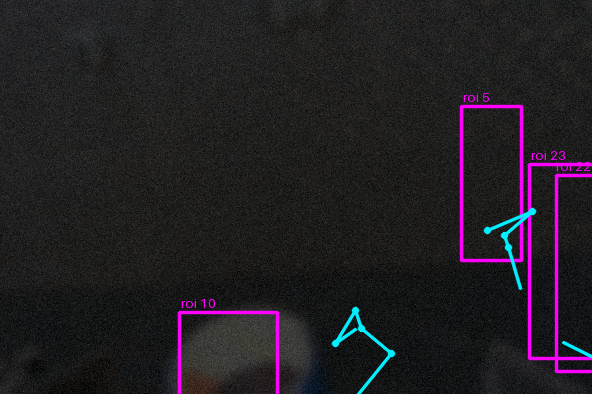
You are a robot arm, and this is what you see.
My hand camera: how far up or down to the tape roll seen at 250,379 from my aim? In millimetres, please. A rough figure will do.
159 millimeters down relative to the gripper axis.
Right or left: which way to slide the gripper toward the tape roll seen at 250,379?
Looks like left.
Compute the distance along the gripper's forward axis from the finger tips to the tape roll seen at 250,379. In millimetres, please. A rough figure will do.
Looks like 128 millimeters.
